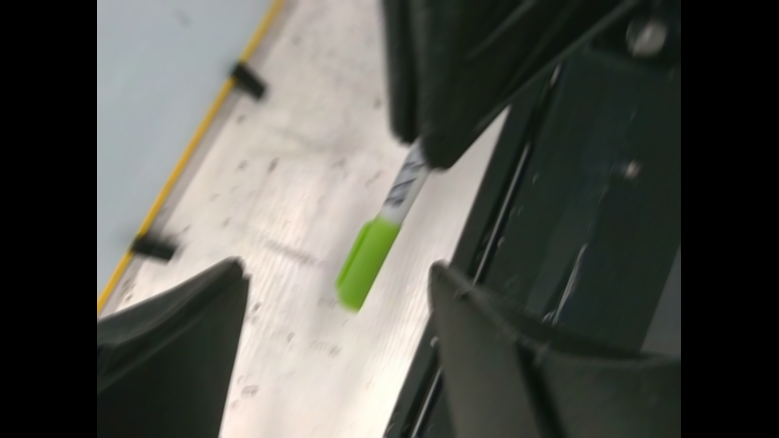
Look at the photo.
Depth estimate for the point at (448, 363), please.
11.9cm
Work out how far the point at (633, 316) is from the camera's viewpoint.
32.5cm
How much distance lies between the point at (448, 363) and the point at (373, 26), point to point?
27.9cm
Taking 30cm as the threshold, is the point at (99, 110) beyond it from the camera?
No
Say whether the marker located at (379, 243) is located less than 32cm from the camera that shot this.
Yes
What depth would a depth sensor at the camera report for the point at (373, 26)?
31.6cm
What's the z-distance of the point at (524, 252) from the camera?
32.1cm
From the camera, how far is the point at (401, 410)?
30.5cm
